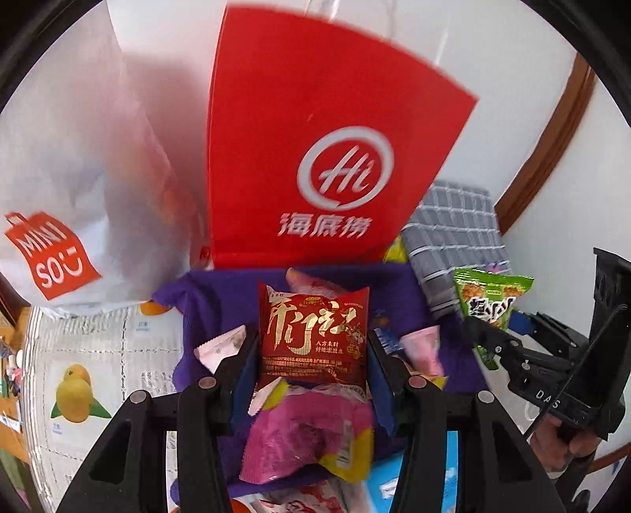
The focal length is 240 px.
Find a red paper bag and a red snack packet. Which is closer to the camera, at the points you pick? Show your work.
Red paper bag: at (331, 130), depth ≈ 15.5 cm
Red snack packet: at (314, 337), depth ≈ 10.4 cm
Comparison: 10.4 < 15.5
Closer: red snack packet
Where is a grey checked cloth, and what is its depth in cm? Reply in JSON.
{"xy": [452, 230], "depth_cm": 37.7}
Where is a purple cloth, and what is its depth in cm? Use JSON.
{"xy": [215, 302], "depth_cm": 23.6}
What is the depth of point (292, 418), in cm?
15.1
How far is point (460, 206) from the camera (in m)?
0.402
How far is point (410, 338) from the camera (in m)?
0.265
